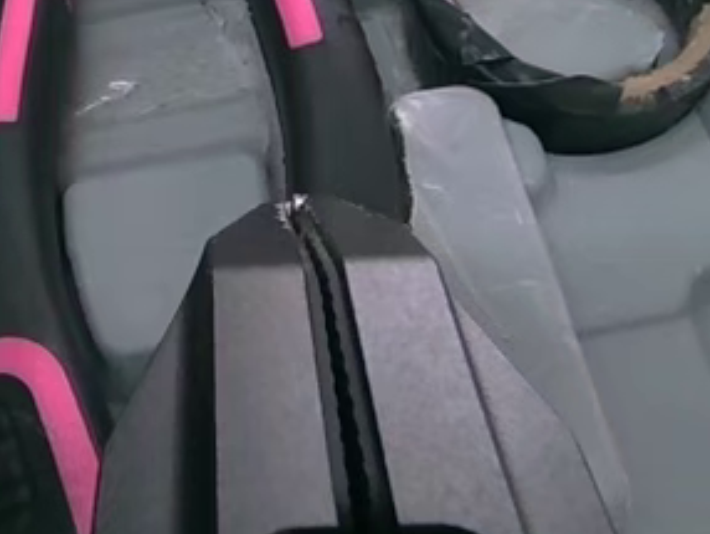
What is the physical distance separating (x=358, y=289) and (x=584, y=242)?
0.06m

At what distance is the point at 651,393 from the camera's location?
0.12 meters

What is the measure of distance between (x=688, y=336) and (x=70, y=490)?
0.232ft

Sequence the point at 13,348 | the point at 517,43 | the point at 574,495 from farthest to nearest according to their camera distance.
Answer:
the point at 517,43 → the point at 13,348 → the point at 574,495

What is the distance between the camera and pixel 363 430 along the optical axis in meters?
0.07

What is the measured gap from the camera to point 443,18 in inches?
5.14

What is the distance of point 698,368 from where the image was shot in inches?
4.61

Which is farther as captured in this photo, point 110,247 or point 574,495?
point 110,247

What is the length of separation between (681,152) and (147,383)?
84 mm

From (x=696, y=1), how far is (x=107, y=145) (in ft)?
0.27

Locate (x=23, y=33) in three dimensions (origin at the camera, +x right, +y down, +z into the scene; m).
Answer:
(-0.045, -0.032, 0.126)

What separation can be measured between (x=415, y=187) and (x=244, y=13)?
0.138 feet

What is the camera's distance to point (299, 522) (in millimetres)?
60

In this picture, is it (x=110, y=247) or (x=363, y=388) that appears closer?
(x=363, y=388)

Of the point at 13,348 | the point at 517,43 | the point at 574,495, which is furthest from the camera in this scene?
the point at 517,43

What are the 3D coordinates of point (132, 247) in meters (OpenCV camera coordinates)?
(-0.029, -0.002, 0.125)

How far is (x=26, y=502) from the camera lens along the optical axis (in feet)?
0.34

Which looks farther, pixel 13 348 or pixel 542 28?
pixel 542 28

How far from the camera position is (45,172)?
12.3 centimetres

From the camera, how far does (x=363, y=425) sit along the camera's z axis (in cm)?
6.6

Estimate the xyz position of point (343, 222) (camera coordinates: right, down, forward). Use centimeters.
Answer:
(-0.1, -0.4, 8.6)

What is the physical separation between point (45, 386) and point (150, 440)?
0.05m

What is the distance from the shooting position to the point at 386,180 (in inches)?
4.55
